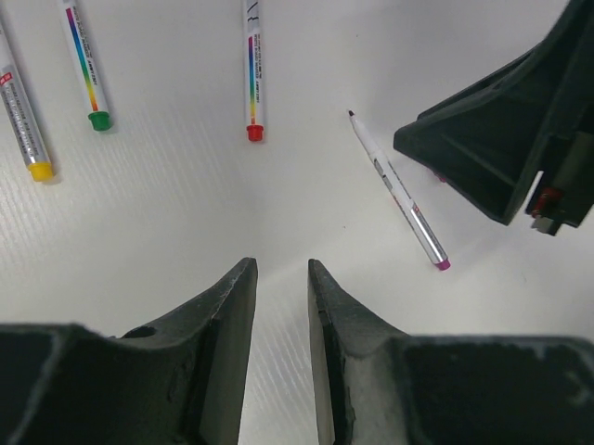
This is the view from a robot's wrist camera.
[INFO] pixel (256, 252) farther than pixel (464, 190) by: 38 millimetres.
[INFO] pixel (345, 47) observed depth: 256 millimetres.
[INFO] lens-to-pixel (341, 69) distance: 254 millimetres.
